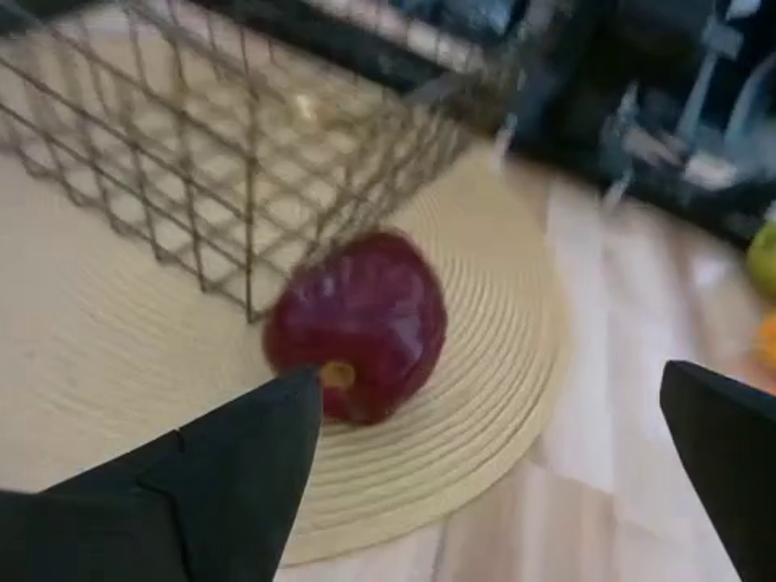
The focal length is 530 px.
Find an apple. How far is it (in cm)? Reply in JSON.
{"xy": [354, 325], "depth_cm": 18.4}
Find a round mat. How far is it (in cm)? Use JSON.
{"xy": [68, 403], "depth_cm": 18.6}
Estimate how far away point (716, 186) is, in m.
0.465
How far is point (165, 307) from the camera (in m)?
0.226
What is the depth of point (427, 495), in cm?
21.0
